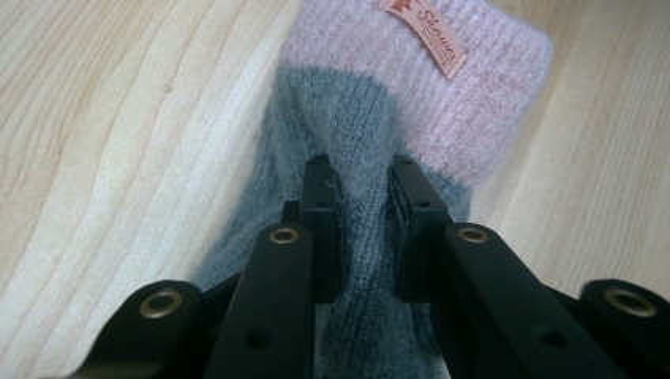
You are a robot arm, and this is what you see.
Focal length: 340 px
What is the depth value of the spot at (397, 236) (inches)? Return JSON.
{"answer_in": 3.4}

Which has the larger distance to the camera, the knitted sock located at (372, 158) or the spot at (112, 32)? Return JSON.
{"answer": "spot at (112, 32)"}

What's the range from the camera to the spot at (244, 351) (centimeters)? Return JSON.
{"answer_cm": 4.7}

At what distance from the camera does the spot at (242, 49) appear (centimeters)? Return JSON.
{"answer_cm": 15.4}

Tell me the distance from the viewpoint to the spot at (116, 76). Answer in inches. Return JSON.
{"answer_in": 5.8}

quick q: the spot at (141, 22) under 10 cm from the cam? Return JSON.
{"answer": false}

